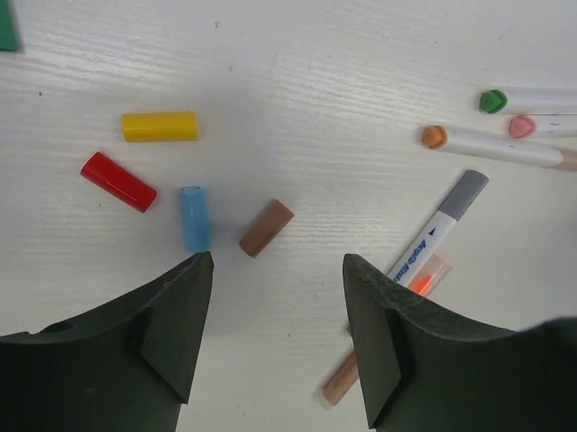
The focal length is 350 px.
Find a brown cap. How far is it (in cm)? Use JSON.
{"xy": [275, 218], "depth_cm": 17.7}
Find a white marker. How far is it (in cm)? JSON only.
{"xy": [453, 139], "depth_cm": 18.6}
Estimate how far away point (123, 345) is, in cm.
7.1
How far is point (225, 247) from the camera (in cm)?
18.0
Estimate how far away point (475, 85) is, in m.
0.19
